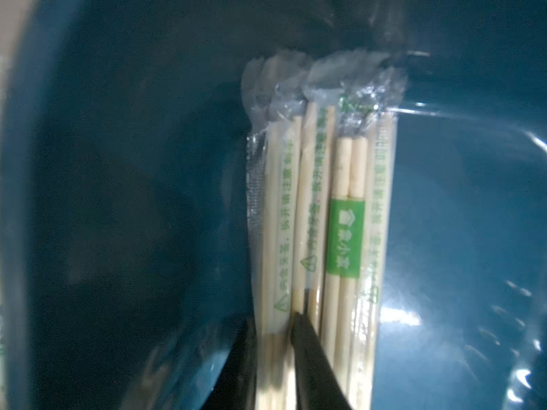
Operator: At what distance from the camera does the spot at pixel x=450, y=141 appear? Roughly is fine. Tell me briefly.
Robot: About 82 mm.
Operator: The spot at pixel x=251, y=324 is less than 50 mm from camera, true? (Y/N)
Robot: N
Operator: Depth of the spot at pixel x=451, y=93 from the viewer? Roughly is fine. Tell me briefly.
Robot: Roughly 77 mm from the viewpoint.
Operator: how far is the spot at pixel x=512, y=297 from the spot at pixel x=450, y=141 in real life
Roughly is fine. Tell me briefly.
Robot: Around 64 mm, point to point.
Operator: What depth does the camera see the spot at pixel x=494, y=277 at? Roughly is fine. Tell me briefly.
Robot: About 88 mm.
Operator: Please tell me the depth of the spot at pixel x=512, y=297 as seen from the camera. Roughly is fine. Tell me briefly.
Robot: About 89 mm from the camera.
